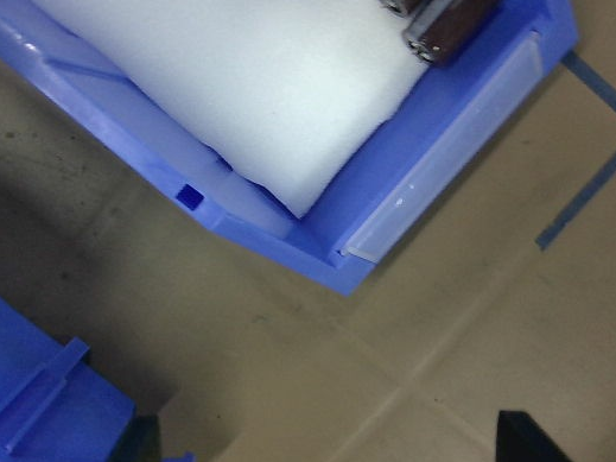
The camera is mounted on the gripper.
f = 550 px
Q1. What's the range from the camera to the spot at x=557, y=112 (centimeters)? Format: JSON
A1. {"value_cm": 32.4}

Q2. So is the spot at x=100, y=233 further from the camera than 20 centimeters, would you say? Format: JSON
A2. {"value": true}

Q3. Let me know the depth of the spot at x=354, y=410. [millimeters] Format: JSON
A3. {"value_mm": 356}

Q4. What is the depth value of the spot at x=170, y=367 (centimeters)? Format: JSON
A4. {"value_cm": 34.8}

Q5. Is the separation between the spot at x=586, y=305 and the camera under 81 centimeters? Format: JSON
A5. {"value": true}

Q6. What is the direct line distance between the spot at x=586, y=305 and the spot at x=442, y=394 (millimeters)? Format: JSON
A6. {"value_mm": 106}

